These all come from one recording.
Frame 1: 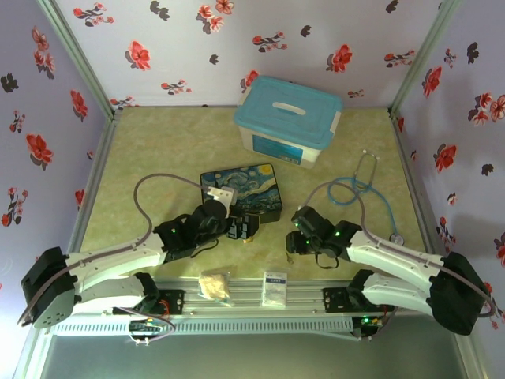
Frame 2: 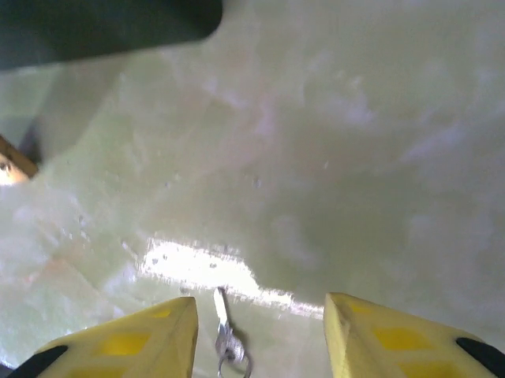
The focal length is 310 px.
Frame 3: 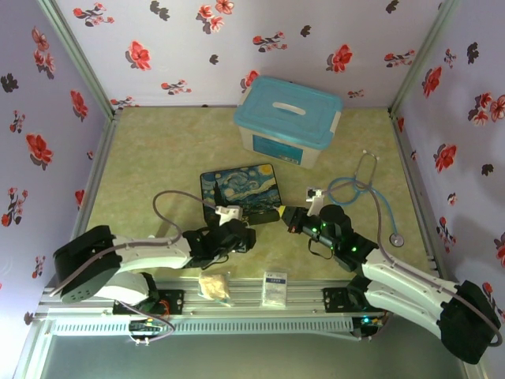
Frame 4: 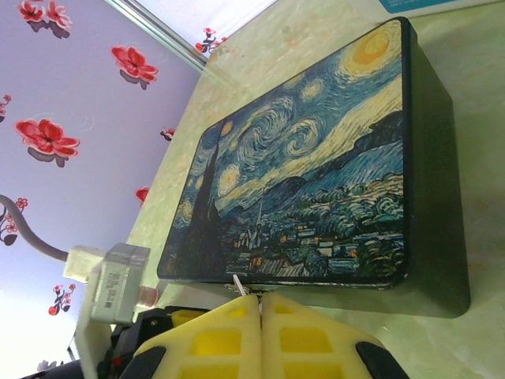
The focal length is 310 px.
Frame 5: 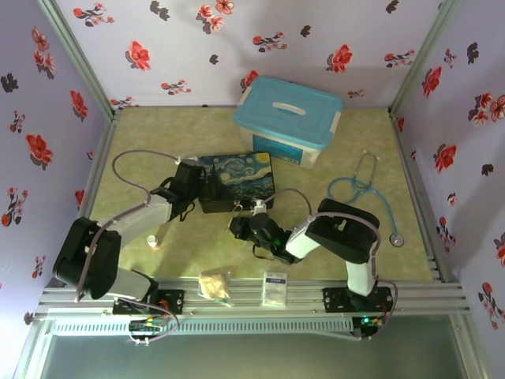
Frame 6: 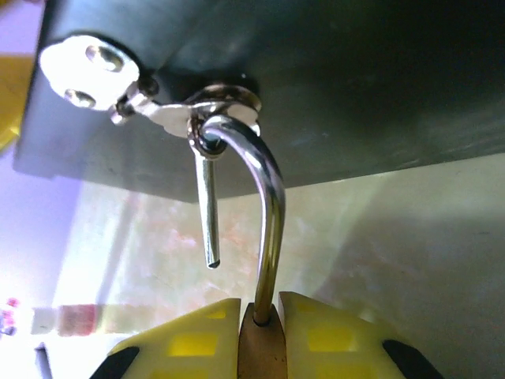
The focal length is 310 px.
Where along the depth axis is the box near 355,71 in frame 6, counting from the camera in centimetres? 5.3 cm
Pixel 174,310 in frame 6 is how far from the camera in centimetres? 17.1 cm
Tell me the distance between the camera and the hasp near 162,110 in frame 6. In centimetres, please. 6.7 cm
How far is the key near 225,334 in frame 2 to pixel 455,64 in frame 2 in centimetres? 14.2 cm
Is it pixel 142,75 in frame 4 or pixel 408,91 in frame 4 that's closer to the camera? pixel 408,91 in frame 4
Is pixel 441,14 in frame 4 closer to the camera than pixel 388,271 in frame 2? no
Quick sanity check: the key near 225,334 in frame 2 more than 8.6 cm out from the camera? yes
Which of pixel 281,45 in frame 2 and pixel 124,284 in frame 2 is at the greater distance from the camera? pixel 124,284 in frame 2
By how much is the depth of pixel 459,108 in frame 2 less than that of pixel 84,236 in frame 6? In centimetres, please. 28.3 cm
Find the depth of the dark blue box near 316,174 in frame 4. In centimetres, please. 19.4 cm
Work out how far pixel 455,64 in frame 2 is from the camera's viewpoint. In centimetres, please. 10.7 cm
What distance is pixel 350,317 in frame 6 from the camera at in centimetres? 7.4 cm
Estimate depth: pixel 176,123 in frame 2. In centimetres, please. 13.8 cm
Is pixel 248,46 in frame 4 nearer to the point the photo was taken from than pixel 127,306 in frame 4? no
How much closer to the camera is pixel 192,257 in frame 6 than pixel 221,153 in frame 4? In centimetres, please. 13.9 cm
